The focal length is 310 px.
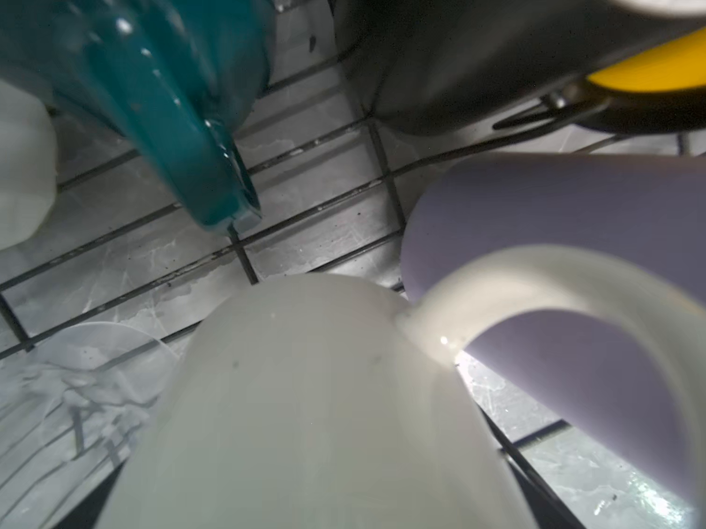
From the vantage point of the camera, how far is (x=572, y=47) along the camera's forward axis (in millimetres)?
66

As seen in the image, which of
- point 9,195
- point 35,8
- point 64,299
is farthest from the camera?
point 64,299

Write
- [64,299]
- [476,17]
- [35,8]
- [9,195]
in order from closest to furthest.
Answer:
[35,8] → [476,17] → [9,195] → [64,299]

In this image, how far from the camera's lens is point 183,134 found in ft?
0.218

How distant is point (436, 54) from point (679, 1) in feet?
0.144

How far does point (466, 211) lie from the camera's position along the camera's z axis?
0.117 meters

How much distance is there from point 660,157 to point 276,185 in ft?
0.435

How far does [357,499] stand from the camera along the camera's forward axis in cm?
4.3

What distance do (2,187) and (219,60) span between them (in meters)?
0.094

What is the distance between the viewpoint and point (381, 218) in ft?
0.551

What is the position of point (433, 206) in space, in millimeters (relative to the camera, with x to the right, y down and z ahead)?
(32, -23, 136)

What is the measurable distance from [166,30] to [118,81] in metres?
0.013

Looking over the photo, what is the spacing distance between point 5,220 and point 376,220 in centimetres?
15.6

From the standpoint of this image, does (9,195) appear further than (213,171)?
Yes

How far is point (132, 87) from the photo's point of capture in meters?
0.058

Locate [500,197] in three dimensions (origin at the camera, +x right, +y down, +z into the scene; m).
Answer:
(0.046, -0.020, 0.107)

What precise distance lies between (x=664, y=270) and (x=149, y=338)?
193mm

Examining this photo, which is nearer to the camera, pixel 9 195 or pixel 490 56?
pixel 490 56

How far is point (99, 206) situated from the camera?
0.138 m

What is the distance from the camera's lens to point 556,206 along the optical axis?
0.089 metres

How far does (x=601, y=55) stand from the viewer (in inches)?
2.72

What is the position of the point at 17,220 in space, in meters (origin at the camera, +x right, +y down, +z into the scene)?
(-0.132, -0.017, 0.110)

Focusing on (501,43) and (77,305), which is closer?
(501,43)
